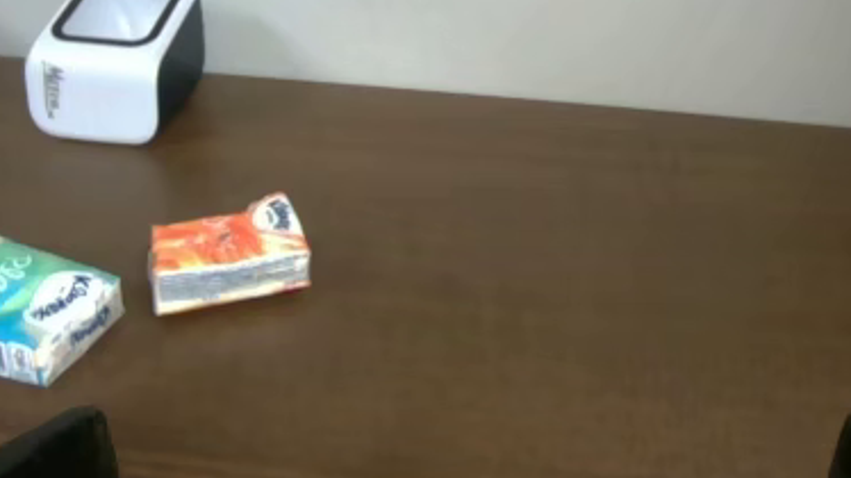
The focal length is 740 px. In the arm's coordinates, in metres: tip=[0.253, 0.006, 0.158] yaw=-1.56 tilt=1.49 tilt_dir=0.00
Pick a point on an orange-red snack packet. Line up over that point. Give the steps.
Orange-red snack packet: at (230, 258)
Spot straight below the gripper: below the picture
Gap right in the picture ≈ -0.107 m
Gap up in the picture ≈ 0.225 m
Picture right, in the arm's axes = (cos(yaw), sin(yaw)) = (cos(-1.56), sin(-1.56)) = (0.011, -1.000)
Picture up, in the arm's axes = (-sin(yaw), cos(yaw)) = (1.000, 0.011)
Move = gap right × picture right + gap up × picture up = -0.107 × (0.011, -1.000) + 0.225 × (1.000, 0.011) = (0.224, 0.109) m
New position = tip + move = (0.253, 0.006) + (0.224, 0.109) = (0.477, 0.115) m
Distance to move = √(0.224² + 0.109²) = 0.249 m
Lined up before moving (within 0.02 m)? 0.249 ≥ 0.02, so no
